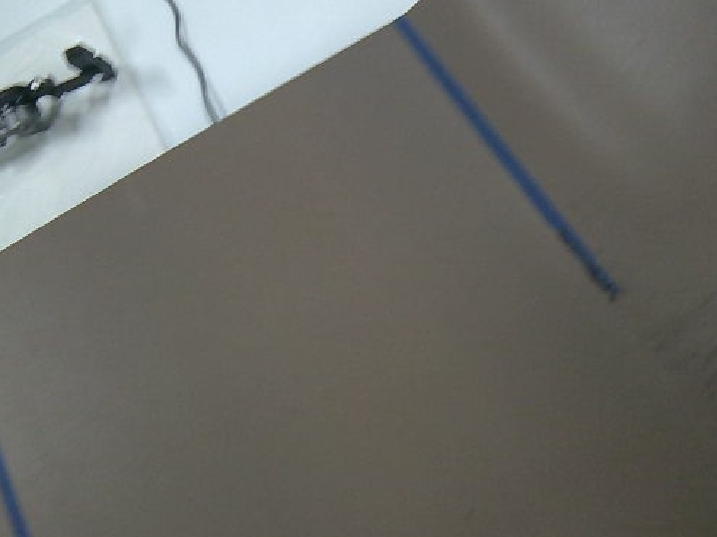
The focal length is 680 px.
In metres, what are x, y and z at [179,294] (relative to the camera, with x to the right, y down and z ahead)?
(-0.123, 0.018, 0.465)

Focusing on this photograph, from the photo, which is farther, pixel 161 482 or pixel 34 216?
pixel 34 216

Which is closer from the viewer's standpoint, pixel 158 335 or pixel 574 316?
pixel 574 316

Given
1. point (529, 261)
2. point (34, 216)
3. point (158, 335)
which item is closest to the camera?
point (529, 261)

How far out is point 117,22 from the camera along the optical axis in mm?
690

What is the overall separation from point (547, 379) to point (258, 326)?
0.185 meters

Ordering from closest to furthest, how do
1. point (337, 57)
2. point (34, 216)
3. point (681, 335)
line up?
point (681, 335) → point (337, 57) → point (34, 216)

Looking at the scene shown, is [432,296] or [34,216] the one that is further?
[34,216]

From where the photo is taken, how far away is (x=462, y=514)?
386 mm

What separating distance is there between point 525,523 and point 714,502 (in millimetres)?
101

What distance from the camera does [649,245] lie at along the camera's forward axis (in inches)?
16.27

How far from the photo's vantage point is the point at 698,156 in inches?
16.73

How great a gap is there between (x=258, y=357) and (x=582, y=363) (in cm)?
20.1

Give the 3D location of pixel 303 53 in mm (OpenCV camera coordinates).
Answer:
(-51, -199, 635)

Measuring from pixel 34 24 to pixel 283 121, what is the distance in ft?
1.268

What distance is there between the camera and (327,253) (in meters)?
0.454

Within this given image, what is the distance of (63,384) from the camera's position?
0.461 m

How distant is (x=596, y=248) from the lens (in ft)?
1.374

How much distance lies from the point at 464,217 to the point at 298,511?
0.696 feet

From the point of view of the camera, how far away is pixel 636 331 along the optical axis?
39.9 cm

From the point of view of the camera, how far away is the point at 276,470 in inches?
16.31

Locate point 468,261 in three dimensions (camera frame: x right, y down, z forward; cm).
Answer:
(7.0, -0.5, 43.3)

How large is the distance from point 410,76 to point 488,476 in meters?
0.275
